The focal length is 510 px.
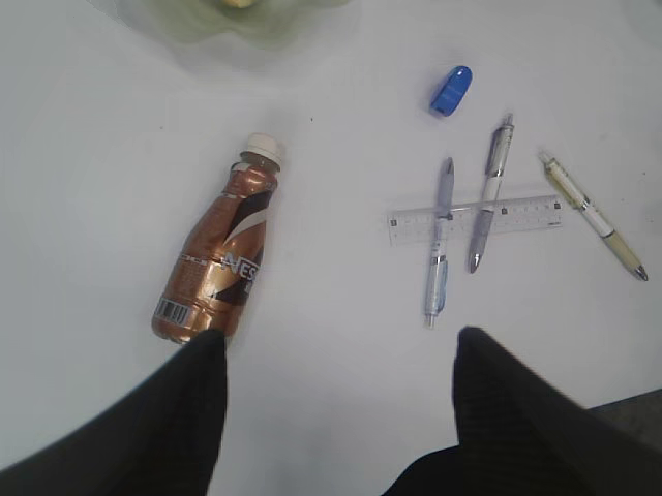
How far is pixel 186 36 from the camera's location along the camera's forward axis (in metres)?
0.429

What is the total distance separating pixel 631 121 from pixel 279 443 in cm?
43.0

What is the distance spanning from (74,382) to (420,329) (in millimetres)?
270

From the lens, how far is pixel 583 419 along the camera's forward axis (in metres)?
0.081

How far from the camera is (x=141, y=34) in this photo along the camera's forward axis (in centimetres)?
42.3

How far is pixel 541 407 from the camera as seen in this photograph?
0.083m

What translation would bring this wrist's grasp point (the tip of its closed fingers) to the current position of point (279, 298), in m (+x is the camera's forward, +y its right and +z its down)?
(0.291, -0.045, 0.022)

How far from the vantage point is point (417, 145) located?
44.8 cm

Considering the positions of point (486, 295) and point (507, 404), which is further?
point (486, 295)

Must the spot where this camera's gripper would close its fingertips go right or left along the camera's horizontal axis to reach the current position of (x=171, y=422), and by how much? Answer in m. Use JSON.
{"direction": "left", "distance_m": 0.029}

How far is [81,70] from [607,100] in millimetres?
467

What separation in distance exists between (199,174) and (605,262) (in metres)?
0.365

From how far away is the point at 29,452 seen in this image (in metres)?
0.369

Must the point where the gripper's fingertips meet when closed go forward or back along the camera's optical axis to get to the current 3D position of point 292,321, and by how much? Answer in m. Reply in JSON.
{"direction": "forward", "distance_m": 0.290}

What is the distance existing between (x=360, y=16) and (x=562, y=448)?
1.460 ft

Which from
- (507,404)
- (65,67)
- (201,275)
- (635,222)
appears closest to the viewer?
(507,404)

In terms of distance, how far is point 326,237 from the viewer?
0.424 metres

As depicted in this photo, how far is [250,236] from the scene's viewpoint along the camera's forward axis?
14.45 inches

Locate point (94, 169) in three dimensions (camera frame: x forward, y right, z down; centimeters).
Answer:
(40.3, -18.7, -4.9)

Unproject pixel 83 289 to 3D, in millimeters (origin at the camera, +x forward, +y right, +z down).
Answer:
(389, -189, 44)

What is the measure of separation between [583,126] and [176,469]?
19.24 inches

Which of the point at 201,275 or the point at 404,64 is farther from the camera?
the point at 404,64

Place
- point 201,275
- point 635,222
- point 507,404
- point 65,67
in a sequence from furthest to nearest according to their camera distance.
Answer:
1. point 635,222
2. point 65,67
3. point 201,275
4. point 507,404

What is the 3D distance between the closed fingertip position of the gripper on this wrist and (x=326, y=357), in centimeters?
29.9

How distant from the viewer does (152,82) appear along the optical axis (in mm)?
419

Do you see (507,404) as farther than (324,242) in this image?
No

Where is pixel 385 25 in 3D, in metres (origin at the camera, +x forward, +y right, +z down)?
(0.459, 0.048, -0.186)
